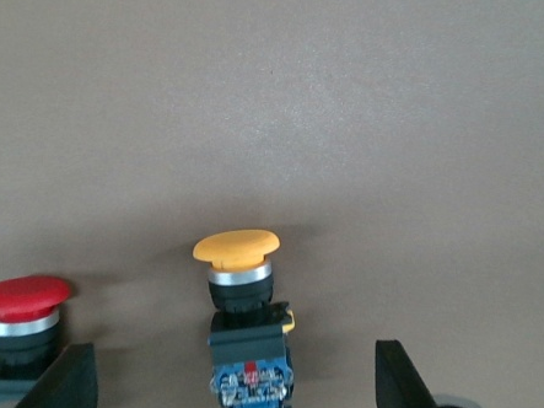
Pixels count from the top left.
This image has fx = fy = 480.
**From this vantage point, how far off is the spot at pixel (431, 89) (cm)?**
23.5 cm

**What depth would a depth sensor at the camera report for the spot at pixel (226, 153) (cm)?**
23.5 cm

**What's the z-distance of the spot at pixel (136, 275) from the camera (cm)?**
23.9 cm

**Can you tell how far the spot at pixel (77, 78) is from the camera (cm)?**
22.9 cm

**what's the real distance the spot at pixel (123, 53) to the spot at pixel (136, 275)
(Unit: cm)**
11.0 cm

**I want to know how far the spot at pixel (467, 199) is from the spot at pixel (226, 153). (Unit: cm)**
12.4 cm

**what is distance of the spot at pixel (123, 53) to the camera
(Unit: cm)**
22.9 cm

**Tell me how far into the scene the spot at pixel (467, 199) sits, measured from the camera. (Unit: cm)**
24.1 cm

